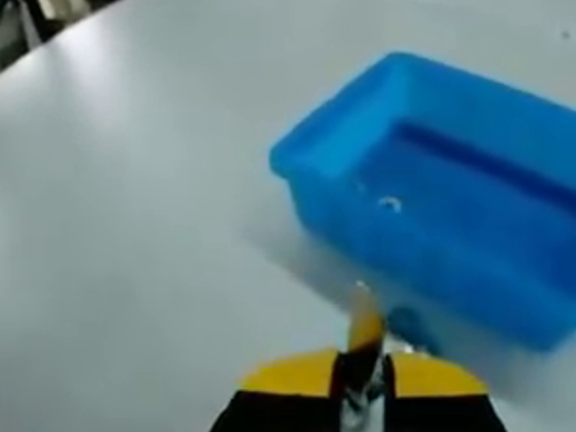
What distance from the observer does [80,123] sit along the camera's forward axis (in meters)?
0.363

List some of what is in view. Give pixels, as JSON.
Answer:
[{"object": "tweezers", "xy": [363, 330]}, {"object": "blue container", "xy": [511, 266]}, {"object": "washer", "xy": [390, 206]}]

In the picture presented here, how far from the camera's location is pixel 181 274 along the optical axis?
0.758ft

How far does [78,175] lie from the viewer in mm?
309

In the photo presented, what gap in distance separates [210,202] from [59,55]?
439 mm

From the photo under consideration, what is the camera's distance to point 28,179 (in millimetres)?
321

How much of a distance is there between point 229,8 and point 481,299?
463mm

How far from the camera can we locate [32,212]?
29.1 cm

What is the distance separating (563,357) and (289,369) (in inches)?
5.63

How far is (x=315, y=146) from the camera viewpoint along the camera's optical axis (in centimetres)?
22.1

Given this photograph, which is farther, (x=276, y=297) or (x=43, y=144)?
(x=43, y=144)

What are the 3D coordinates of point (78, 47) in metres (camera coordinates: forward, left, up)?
(0.506, 0.314, 0.224)

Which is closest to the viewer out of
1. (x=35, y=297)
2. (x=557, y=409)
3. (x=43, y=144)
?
(x=557, y=409)

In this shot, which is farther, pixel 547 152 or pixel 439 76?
pixel 439 76

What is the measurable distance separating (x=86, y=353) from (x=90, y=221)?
10.1cm

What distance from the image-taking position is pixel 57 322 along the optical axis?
22.2 cm

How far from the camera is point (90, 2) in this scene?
2196mm

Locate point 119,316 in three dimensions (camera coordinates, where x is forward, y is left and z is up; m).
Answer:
(0.219, 0.098, -0.060)
